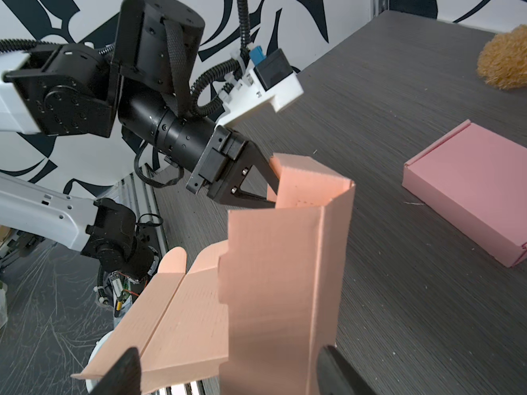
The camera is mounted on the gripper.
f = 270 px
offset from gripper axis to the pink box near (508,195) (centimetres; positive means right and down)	(+31.0, +3.4)
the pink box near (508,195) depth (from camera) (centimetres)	29.4
